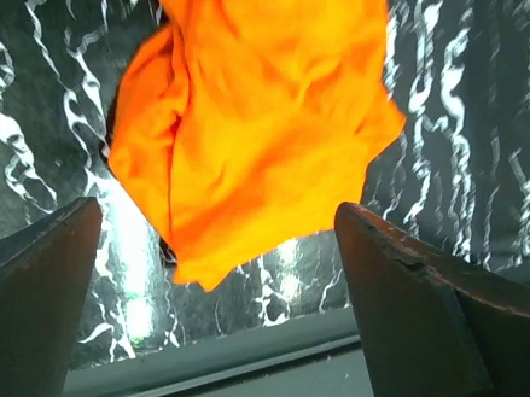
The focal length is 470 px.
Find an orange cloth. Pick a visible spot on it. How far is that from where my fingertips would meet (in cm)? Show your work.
Where the fingertips would meet: pixel (217, 214), depth ≈ 14.9 cm
Orange cloth: pixel (255, 115), depth ≈ 32.6 cm
Ahead = object depth - fingertip depth = 32.6 - 14.9 = 17.7 cm
Right of the fingertips ≈ 2.4 cm
Down from the fingertips ≈ -4.5 cm
Total distance = √(ahead² + right² + down²) = √(17.7² + 2.4² + (-4.5)²) = 18.4 cm
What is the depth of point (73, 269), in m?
0.12
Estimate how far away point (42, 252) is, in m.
0.10
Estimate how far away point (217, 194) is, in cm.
34.5
